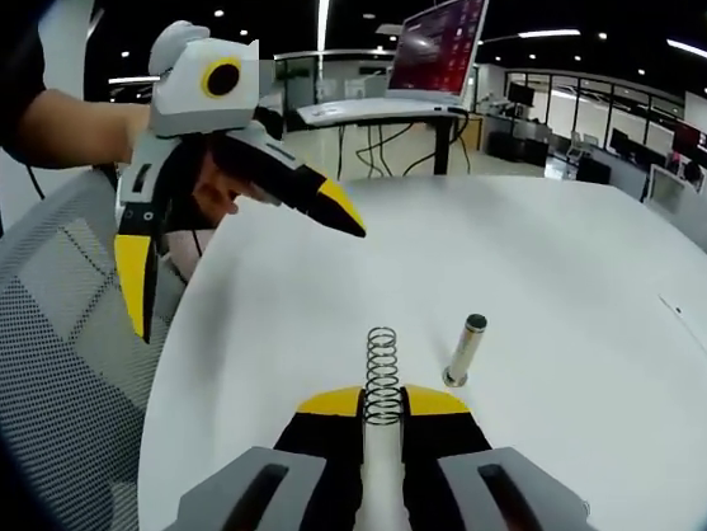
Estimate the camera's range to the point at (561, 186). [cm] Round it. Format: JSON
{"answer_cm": 55}
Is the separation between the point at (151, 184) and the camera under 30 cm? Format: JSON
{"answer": true}
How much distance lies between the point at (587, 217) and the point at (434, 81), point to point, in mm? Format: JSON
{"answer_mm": 398}
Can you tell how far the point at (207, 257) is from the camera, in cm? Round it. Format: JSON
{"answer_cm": 31}
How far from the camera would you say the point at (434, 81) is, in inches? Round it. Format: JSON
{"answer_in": 16}
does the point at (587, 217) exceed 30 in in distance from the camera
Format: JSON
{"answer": false}
